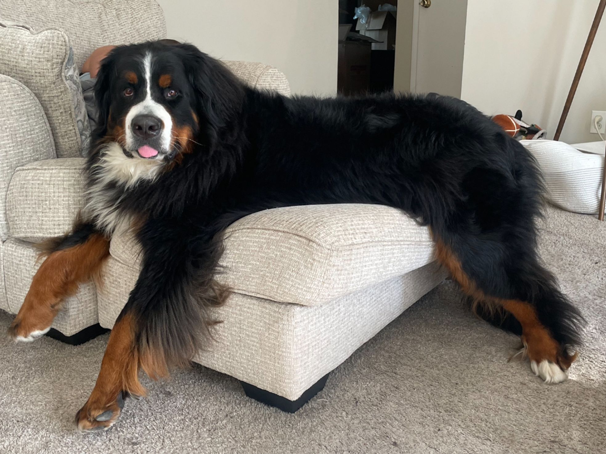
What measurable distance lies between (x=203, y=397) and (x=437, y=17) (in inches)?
161

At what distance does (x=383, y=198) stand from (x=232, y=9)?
2.58 meters

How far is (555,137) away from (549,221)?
106 centimetres

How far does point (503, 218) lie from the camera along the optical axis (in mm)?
1449

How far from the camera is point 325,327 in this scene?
1.26 metres

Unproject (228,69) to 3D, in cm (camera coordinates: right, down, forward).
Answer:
(-22, -45, 151)

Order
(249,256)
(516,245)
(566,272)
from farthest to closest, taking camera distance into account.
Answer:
(566,272), (516,245), (249,256)

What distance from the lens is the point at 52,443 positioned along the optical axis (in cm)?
119

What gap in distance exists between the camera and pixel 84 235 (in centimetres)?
149

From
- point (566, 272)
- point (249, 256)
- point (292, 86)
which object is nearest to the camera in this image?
point (249, 256)

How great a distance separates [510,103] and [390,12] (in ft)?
9.32

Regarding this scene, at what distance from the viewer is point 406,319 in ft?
5.88

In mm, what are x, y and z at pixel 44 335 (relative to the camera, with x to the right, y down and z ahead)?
(-823, 346, 1669)

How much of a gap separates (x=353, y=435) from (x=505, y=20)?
10.9 feet

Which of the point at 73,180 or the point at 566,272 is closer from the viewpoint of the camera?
the point at 73,180

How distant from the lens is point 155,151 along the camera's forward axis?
51.9 inches

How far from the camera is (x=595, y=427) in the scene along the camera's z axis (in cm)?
122

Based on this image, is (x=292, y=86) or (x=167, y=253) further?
(x=292, y=86)

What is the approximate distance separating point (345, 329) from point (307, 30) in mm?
3391

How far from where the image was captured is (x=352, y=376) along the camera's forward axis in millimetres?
1456

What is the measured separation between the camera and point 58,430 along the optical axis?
123 centimetres

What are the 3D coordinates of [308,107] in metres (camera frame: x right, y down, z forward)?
(0.02, -0.35, 1.54)
